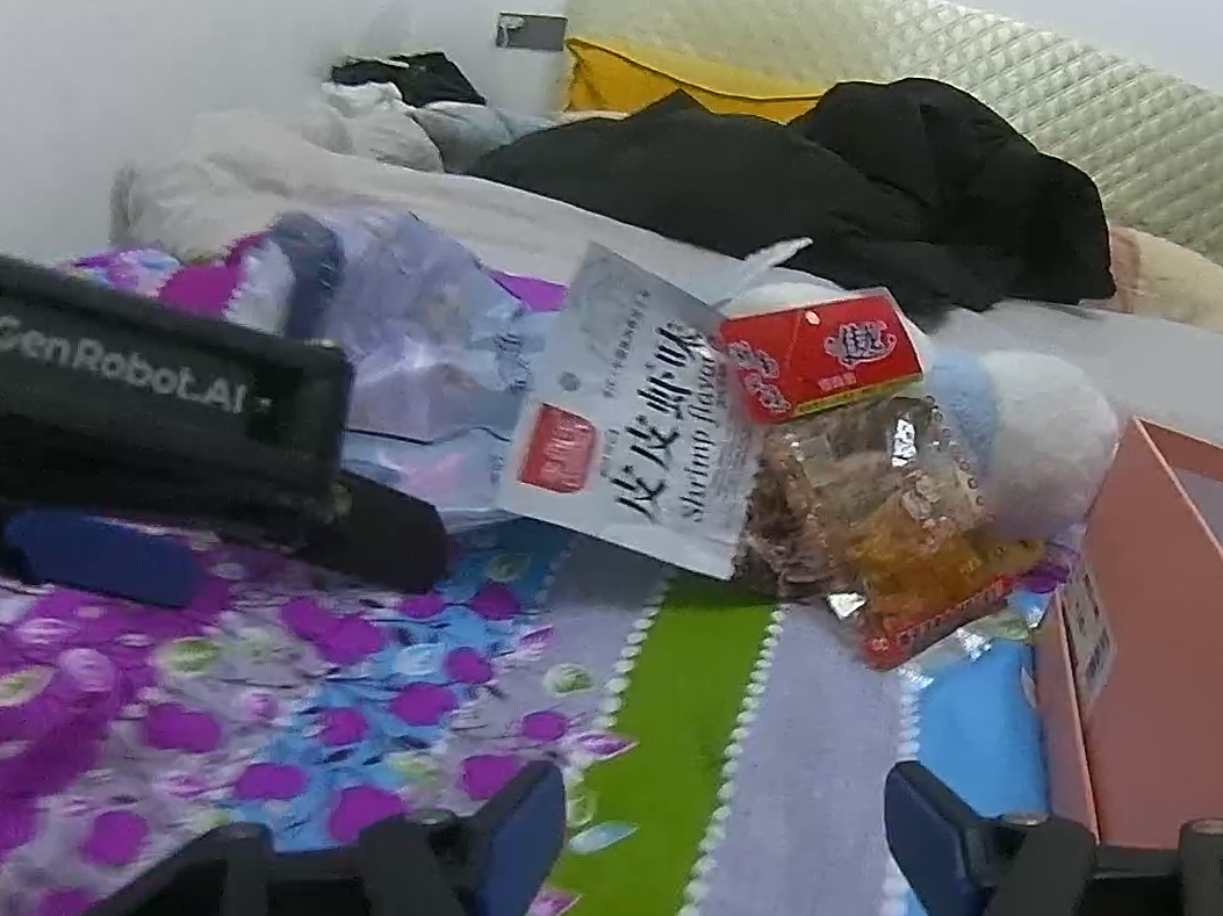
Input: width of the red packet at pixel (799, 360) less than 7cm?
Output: Yes.
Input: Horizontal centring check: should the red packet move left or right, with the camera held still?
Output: left
